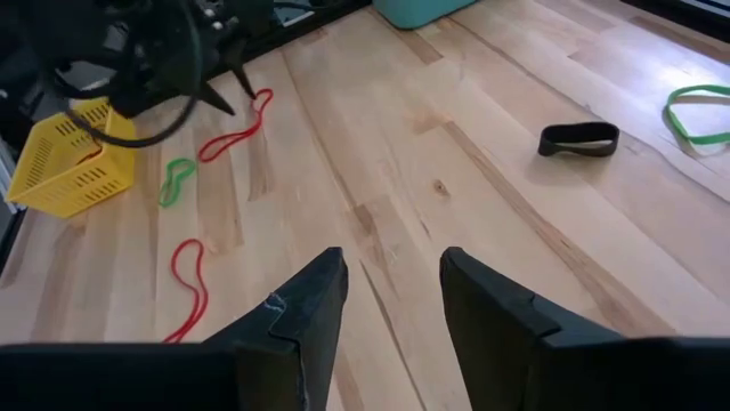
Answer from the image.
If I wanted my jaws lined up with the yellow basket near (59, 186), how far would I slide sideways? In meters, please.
left 0.330
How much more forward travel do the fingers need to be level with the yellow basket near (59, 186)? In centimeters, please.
27.2
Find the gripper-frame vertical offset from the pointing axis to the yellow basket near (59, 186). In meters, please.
down 0.065
